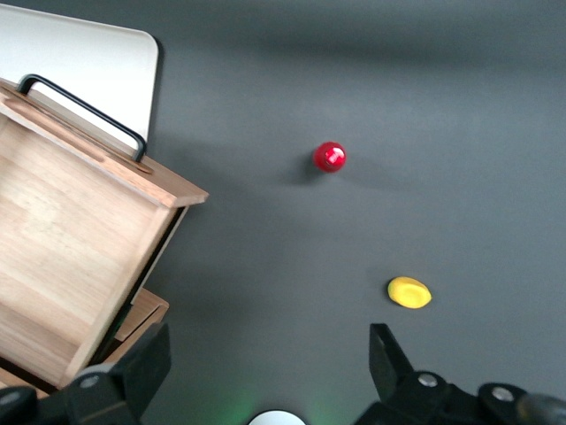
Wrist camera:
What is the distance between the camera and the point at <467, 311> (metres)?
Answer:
Approximately 0.711 meters
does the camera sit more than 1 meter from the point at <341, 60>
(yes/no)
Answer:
No
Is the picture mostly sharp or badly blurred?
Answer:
Mostly sharp
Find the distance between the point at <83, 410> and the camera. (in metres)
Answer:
Approximately 0.087 meters
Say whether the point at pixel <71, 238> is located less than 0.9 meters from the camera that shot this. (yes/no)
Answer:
Yes
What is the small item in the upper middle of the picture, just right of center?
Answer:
A shiny red ball
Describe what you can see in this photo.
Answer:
A light wooden box-like piece with a black handle sits at the left, next to a white panel, on a dark grey surface. A shiny red ball and a yellow rounded object lie in the open area to the right. Black gripper parts show along the bottom edge.
